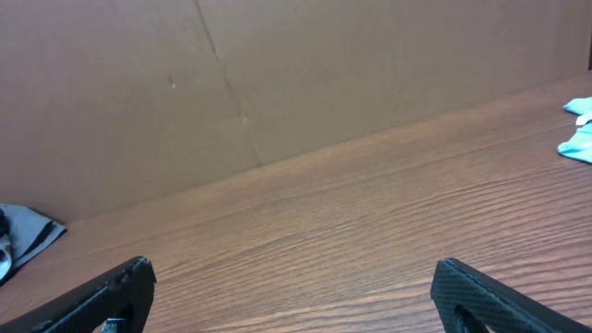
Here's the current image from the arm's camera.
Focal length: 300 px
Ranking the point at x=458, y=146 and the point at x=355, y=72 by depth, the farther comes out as the point at x=355, y=72.
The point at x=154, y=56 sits fifty-four centimetres from the camera.
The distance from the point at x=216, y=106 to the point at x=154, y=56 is fourteen centimetres.
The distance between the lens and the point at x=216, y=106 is fifty-nine centimetres.
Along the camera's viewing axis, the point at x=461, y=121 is fifty-four centimetres out.
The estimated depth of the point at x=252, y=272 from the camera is thirty-seven centimetres.
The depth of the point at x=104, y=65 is fifty-four centimetres.
